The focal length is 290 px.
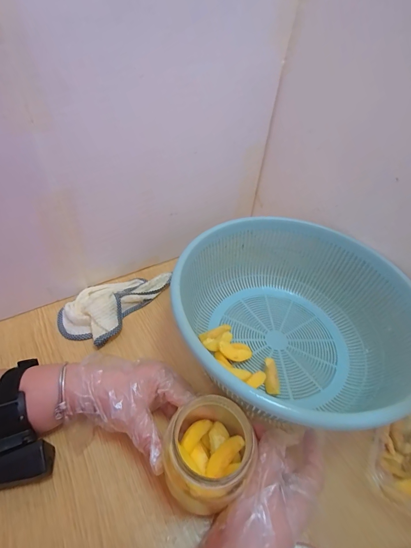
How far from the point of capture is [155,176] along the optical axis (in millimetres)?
432

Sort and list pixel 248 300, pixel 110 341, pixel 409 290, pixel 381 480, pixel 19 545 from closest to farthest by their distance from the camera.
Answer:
pixel 19 545 < pixel 381 480 < pixel 409 290 < pixel 110 341 < pixel 248 300

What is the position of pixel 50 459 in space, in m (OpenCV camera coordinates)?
(-0.160, 0.192, 0.297)

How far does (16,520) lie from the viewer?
278 millimetres

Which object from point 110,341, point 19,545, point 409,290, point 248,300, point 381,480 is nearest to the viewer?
point 19,545

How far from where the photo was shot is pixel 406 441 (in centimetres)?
34.5

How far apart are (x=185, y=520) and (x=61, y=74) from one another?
1.541 feet

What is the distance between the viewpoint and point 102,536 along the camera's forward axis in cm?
27.6

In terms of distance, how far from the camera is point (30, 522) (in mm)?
278

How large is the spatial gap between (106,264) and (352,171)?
1.650 feet

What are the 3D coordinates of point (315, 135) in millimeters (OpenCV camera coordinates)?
(203, -256, 529)

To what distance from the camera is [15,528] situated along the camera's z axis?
275 millimetres

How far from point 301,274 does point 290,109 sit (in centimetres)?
28.2

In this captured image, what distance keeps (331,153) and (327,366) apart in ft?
1.30

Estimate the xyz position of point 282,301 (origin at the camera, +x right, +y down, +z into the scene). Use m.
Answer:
(0.135, 0.048, 0.499)

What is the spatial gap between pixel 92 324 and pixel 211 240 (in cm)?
21.7

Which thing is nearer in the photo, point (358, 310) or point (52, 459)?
point (52, 459)

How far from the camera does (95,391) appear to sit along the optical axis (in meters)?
0.30

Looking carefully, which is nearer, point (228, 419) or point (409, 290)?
point (228, 419)

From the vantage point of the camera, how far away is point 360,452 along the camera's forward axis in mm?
343

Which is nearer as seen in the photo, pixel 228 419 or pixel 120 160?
pixel 228 419

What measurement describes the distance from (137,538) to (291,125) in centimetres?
60.7

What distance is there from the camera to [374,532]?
29.2 cm
